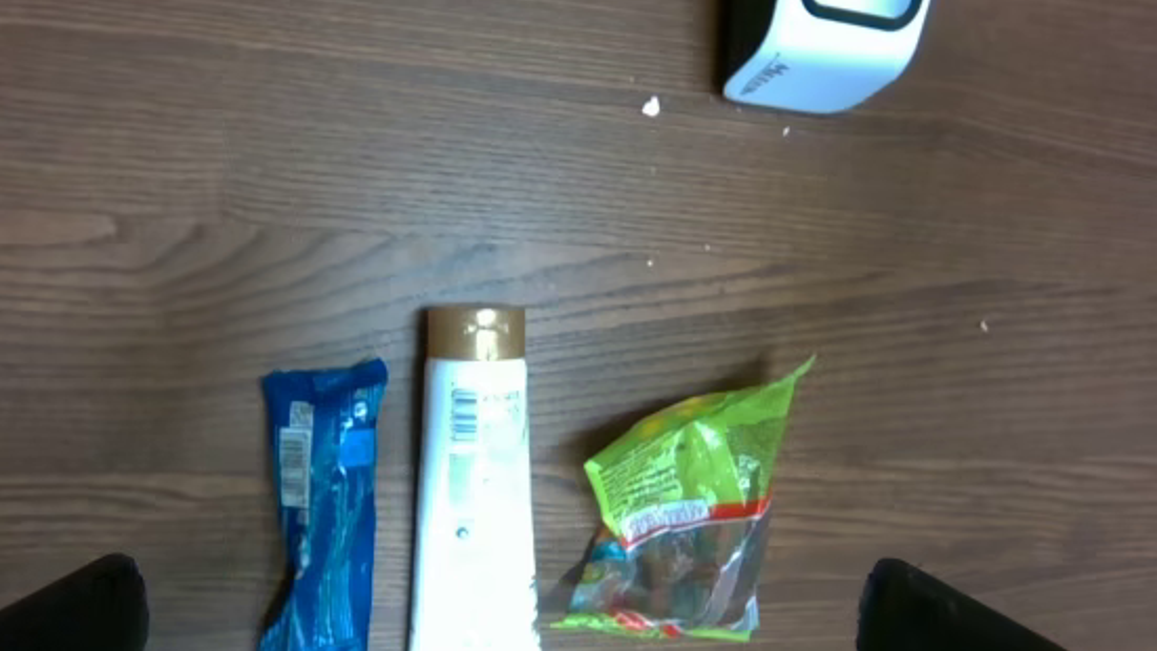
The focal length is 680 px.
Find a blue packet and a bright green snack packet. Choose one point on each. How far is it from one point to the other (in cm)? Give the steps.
Blue packet: pixel (320, 402), depth: about 32.4 cm
Bright green snack packet: pixel (681, 477), depth: about 35.3 cm
Offset across the image: about 18.4 cm
Depth offset = 35.3 - 32.4 = 2.9 cm
Straight-line distance = sqrt(offset across the image^2 + depth offset^2) = sqrt(18.4^2 + 2.9^2) = 18.6 cm
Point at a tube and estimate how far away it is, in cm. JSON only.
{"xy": [475, 647], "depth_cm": 34.8}
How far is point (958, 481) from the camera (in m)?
0.444
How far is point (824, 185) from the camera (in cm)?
41.9
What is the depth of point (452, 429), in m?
0.327
